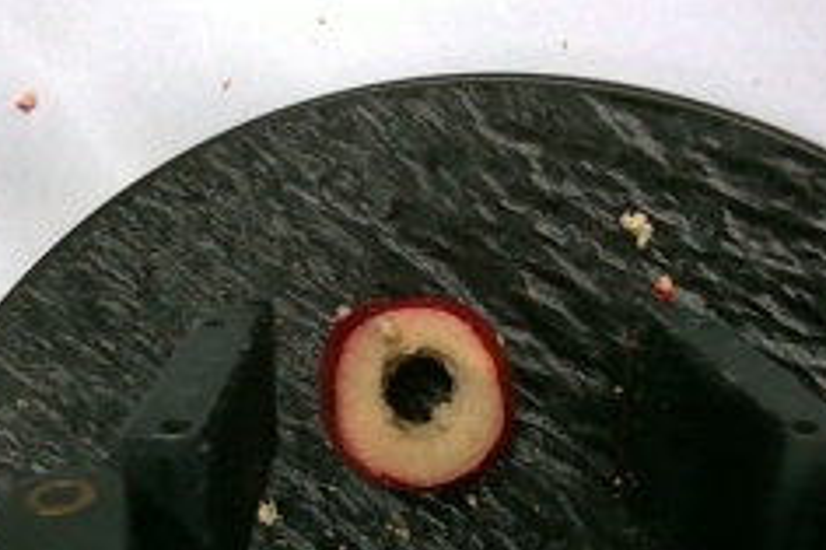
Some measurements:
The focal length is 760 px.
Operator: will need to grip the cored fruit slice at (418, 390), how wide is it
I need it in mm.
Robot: 28 millimeters
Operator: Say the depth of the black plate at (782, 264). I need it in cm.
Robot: 11.3 centimeters
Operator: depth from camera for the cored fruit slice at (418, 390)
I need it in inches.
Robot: 4.5 inches
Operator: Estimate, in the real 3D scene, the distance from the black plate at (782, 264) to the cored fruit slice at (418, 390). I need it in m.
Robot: 0.057 meters
